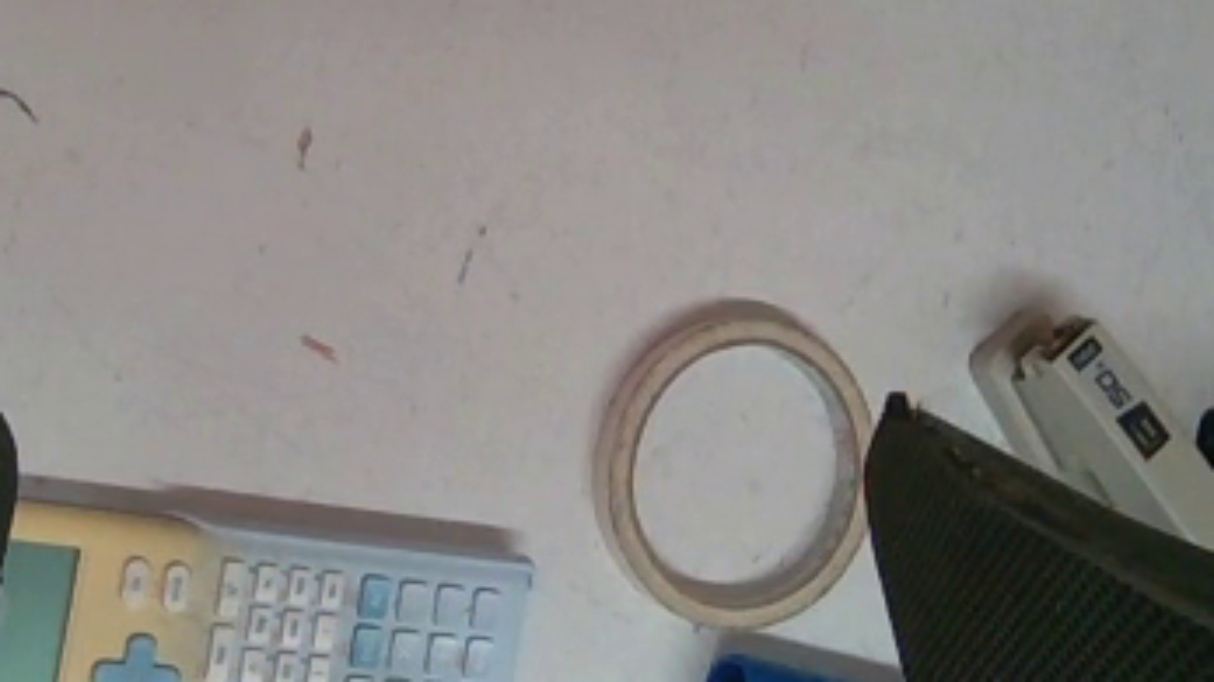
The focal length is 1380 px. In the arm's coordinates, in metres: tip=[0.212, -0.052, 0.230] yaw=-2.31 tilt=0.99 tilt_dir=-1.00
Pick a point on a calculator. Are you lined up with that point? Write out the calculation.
Calculator: at (190, 673)
Spot straight below the gripper: (138, 387)
Error right in the image ≈ 0.012 m
Error up in the image ≈ -0.071 m
Image right, in the arm's axes = (cos(yaw), sin(yaw)) = (cos(-2.31), sin(-2.31)) = (-0.674, -0.739)
Image up, in the arm's axes = (-sin(yaw), cos(yaw)) = (0.739, -0.674)
Move = error right * image right + error up * image up = 0.012 * (-0.674, -0.739) + (-0.071) * (0.739, -0.674) = (-0.061, 0.039) m
New position = tip + move = (0.212, -0.052) + (-0.061, 0.039) = (0.151, -0.013) m
Distance to move = sqrt((-0.061)^2 + 0.039^2) = 0.072 m
Lined up (within 0.02 m)? 0.072 >= 0.02, so no
